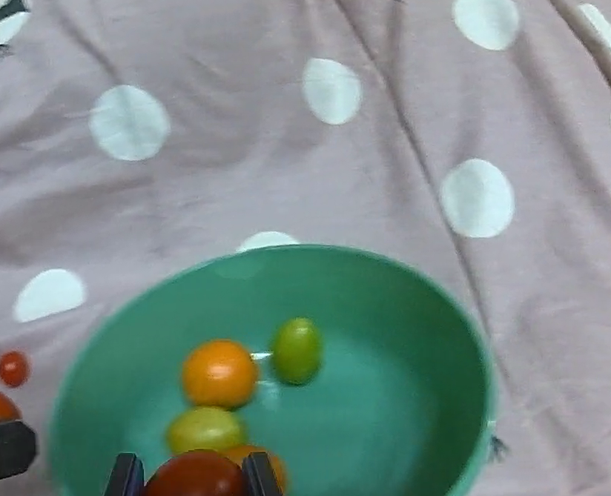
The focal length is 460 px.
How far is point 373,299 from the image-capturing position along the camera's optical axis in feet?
0.87

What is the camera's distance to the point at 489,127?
381 mm

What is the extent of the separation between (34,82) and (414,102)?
34.0 cm

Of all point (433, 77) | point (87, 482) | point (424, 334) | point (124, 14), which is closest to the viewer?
point (87, 482)

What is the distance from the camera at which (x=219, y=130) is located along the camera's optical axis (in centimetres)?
40.7

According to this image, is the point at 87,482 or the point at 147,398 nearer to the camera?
the point at 87,482

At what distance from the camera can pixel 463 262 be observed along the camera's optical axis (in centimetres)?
36.4

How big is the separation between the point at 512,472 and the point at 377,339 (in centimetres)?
11.5

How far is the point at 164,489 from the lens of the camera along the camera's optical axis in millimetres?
93

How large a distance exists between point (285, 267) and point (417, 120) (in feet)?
0.72

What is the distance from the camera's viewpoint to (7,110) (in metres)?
0.34

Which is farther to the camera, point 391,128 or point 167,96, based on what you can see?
point 391,128

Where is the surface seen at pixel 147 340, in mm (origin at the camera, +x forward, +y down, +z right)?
(252, 53, -92)

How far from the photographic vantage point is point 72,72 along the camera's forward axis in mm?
347

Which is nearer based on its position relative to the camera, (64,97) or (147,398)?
(147,398)

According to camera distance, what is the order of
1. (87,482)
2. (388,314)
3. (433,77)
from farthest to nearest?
(433,77) > (388,314) > (87,482)

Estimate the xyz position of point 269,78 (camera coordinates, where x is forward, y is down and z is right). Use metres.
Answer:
(0.409, -0.159, -0.026)

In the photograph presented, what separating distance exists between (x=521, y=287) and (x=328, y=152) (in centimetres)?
21.4

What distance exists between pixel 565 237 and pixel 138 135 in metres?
0.37

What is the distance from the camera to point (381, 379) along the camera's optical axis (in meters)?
0.27

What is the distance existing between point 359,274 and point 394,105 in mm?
225

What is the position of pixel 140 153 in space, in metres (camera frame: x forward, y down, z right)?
(0.385, -0.089, -0.142)

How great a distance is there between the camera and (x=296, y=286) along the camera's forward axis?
0.924ft
